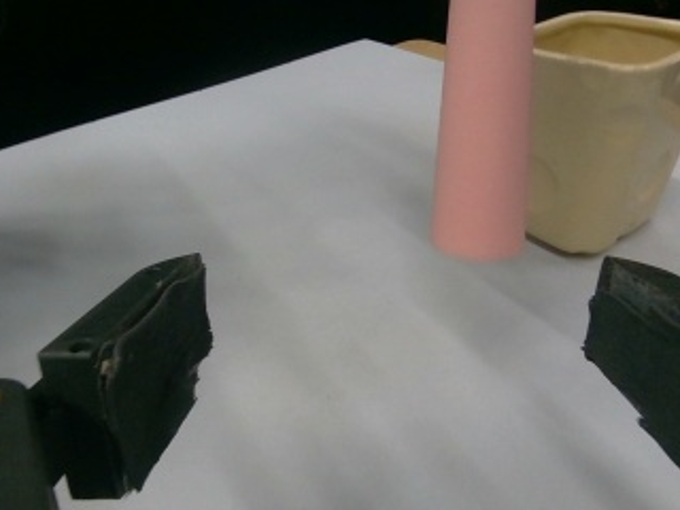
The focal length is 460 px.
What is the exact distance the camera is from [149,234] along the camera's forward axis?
0.330 meters

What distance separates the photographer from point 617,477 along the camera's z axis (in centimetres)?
17.0

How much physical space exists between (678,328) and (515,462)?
12.9 cm

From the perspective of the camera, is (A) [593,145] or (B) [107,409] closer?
(B) [107,409]

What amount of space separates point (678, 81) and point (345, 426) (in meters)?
0.215

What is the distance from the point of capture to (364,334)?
9.34 inches

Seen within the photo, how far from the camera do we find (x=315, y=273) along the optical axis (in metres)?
0.278

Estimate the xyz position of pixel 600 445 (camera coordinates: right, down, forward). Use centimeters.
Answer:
(10.3, 7.5, 18.0)

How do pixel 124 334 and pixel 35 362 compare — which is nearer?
pixel 124 334

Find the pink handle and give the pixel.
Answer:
(483, 128)

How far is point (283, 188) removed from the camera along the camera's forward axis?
358 millimetres

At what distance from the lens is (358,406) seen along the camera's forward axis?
0.674 feet

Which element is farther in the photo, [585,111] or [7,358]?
[7,358]

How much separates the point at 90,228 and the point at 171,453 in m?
0.212

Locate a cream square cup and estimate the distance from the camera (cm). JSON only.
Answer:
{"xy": [613, 117], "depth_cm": 20.4}

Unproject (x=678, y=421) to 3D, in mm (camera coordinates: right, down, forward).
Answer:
(53, 26, 71)

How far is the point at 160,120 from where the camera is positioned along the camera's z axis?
1.621 ft

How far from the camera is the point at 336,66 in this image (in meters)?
0.570

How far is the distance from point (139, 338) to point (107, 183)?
37.3 centimetres
